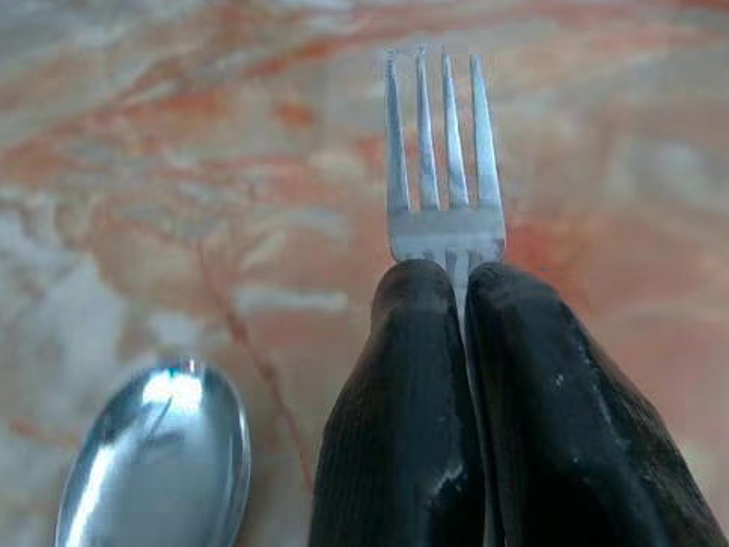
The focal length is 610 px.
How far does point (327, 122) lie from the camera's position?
0.867 feet

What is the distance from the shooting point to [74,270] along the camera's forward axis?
0.674 feet

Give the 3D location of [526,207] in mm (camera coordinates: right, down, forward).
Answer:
(56, -23, 209)

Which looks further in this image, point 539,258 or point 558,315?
point 539,258

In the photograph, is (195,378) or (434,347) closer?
(434,347)

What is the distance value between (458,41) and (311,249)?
17.7 centimetres

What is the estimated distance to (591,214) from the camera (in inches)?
7.99

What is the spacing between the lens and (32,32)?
14.89 inches

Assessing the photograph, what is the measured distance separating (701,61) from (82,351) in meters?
0.293

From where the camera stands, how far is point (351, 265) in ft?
0.637

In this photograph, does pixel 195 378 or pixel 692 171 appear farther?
pixel 692 171

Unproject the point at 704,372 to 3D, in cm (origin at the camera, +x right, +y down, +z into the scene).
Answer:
(8.7, 2.6, 15.2)

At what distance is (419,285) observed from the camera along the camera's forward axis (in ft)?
0.290

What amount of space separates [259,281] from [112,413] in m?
0.066

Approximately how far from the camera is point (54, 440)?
15.8 cm

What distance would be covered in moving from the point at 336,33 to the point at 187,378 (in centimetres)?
25.4

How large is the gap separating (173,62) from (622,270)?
0.256m

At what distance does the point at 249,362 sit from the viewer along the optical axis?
169mm

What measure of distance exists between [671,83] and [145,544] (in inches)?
10.65

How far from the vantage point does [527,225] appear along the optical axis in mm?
201

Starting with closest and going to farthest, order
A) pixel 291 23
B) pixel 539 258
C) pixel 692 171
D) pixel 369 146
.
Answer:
pixel 539 258
pixel 692 171
pixel 369 146
pixel 291 23

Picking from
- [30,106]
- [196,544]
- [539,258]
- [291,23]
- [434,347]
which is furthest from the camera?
[291,23]

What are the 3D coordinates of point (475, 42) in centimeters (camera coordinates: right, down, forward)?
(5.9, -12.2, 31.5)
